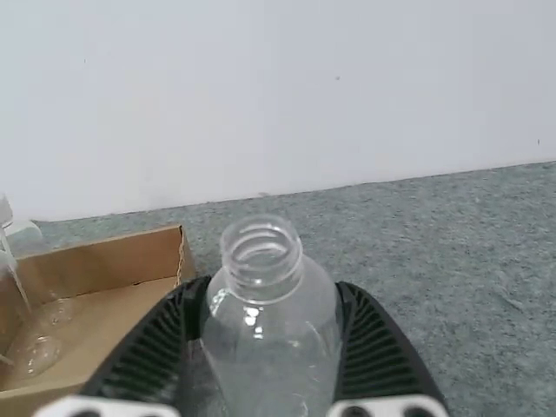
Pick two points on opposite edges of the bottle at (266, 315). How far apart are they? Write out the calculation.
Real size ~ 4.0 cm
Endpoints: (204, 315), (340, 315)
Size in the image = 340 - 204 = 136 px
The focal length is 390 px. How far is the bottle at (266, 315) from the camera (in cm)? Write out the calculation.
Depth = focal length * real size / size in the image = 390 * 4.0 / 136 = 11.5 cm
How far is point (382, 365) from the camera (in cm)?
8.8
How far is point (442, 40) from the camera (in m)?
0.404
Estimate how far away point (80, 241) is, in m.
0.454
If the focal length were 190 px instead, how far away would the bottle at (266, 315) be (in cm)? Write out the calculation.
Depth = focal length * real size / size in the image = 190 * 4.0 / 136 = 5.6 cm
